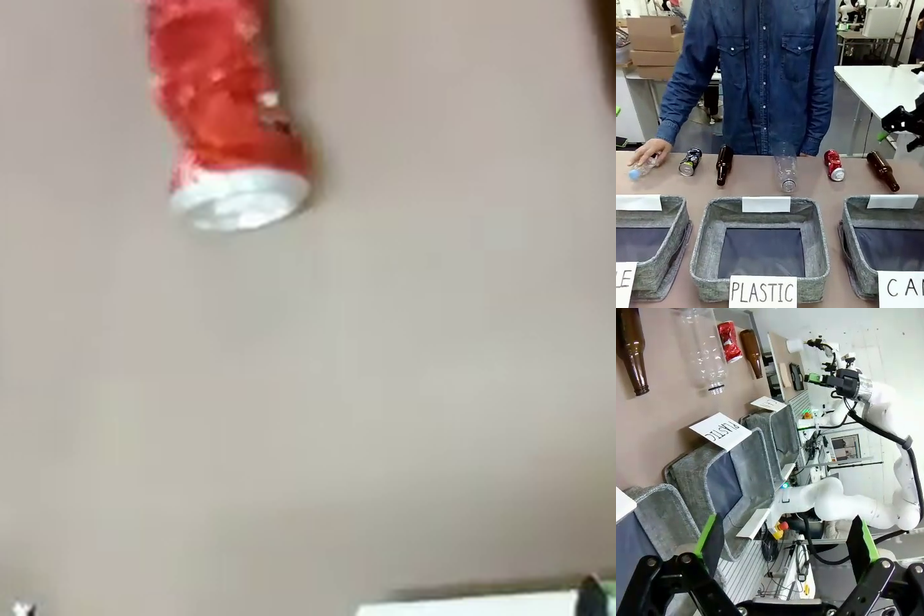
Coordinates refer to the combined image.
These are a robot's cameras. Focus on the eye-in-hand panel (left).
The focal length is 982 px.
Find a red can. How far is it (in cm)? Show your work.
Position in the image: (210, 52)
Opposite edges: (150, 57), (269, 34)
Size in the image = √((269 − 150)² + (57 − 34)²) = 121 px
Real size ≈ 4.3 cm
Distance from the camera = focal length × real size / size in the image = 982 × 4.3 / 121 = 34.9 cm
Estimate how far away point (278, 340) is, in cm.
37.5
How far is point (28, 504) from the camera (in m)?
0.428
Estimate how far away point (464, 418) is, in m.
0.350
